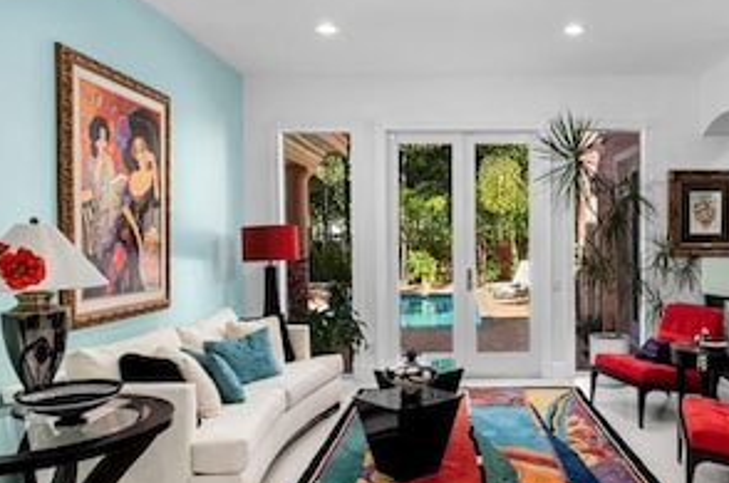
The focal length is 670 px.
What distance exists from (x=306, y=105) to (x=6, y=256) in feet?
13.6

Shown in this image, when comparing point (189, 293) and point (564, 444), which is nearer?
point (564, 444)

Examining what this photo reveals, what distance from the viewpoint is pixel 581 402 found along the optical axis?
5.07m

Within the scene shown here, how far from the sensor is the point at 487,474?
365 cm

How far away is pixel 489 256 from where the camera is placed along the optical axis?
6.30 meters

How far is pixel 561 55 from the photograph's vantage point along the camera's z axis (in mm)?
5390

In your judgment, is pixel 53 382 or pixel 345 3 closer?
pixel 53 382

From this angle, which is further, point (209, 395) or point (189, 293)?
point (189, 293)

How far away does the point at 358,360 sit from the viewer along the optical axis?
6399 millimetres

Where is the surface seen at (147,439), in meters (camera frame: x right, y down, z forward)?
(-0.76, 0.73, 2.58)

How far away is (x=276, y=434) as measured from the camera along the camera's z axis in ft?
12.9

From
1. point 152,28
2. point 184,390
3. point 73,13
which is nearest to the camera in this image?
point 184,390

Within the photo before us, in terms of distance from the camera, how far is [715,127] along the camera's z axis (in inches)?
223

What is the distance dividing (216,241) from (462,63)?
2573 mm

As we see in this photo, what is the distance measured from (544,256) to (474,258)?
2.18 ft

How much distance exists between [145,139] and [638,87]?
423cm

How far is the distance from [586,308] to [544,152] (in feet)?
5.06

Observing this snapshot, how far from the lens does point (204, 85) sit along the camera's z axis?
222 inches

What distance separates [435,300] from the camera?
6402mm

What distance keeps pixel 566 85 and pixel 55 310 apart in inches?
187

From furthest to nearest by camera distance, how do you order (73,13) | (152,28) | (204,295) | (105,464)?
1. (204,295)
2. (152,28)
3. (73,13)
4. (105,464)

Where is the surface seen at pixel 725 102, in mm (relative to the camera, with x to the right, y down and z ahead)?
(3084, -1185, 5275)

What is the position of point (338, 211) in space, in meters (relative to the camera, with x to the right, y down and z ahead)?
(-0.19, -0.28, 6.49)
